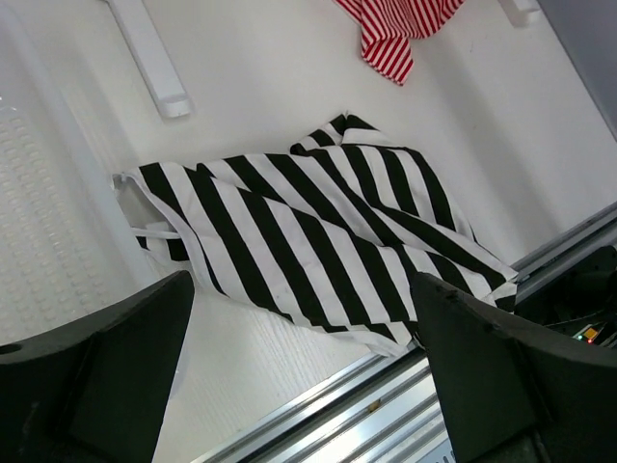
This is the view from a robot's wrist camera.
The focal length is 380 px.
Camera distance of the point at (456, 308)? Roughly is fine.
11cm
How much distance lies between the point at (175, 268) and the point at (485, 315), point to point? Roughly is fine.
33cm
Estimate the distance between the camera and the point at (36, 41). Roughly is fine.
39cm
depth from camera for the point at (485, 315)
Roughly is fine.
10cm
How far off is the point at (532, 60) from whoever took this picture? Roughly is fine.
57cm
